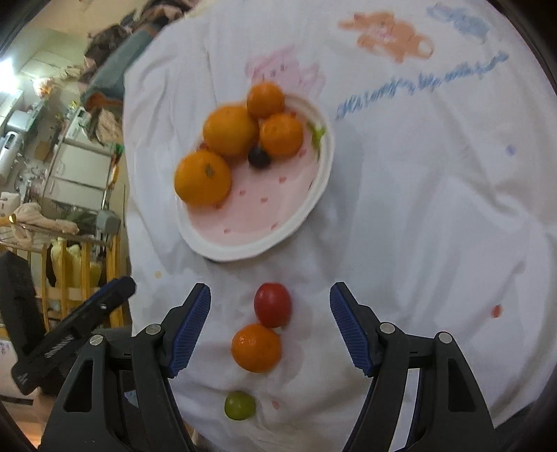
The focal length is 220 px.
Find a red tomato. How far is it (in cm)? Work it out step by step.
Location: (272, 304)
Edge pixels: (253, 305), (292, 305)
Span in the image = 292 - 253 = 39 px
Actual span ≈ 3.2 cm
Distance from the camera = focal length × actual span / span in the image = 220 × 3.2 / 39 = 18.1 cm
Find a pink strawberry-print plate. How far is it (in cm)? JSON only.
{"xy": [251, 222], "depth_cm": 21.5}
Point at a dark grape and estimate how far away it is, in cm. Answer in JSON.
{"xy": [259, 157], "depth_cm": 20.9}
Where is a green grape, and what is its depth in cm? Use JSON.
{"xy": [240, 405], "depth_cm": 15.3}
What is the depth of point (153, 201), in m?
0.28
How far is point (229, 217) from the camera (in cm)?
23.1
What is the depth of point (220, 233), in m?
0.22
